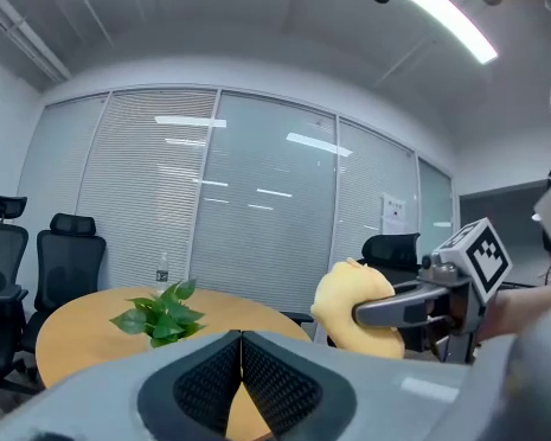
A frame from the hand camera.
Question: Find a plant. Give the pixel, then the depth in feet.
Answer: [161, 311], 1.1 ft

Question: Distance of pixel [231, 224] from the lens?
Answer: Pixel [231, 224] sits about 4.3 ft away.

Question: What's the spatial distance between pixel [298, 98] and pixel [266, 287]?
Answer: roughly 5.7 ft

